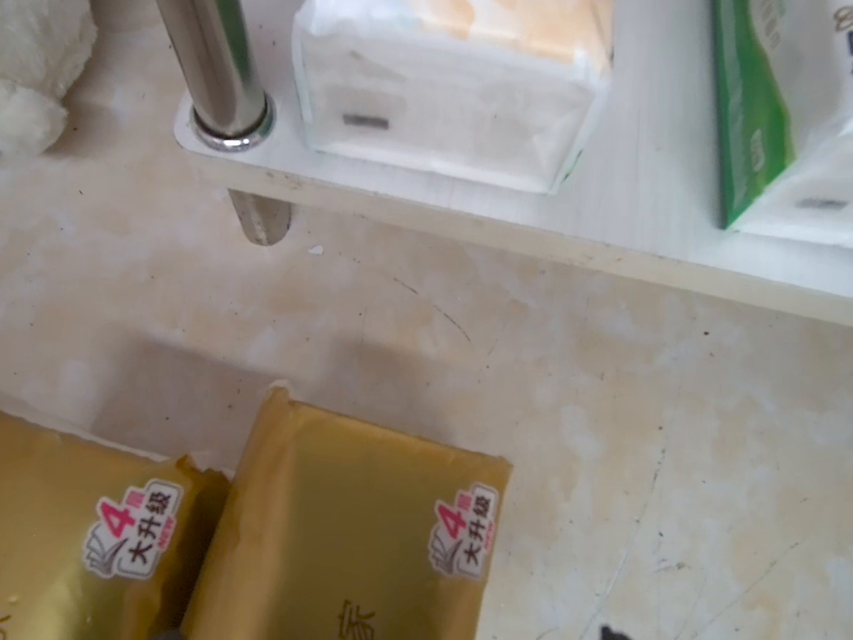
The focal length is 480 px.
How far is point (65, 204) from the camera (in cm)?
23.9
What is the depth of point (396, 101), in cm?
14.7
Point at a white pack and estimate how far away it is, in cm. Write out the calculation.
Location: (455, 64)
Opposite edges: (296, 78), (609, 78)
Apparent span = 609 - 296 = 313 px
Physical span ≈ 8.9 cm
Distance from the camera = focal length · physical span / apparent span = 480 · 8.9 / 313 = 13.6 cm
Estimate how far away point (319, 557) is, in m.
0.129
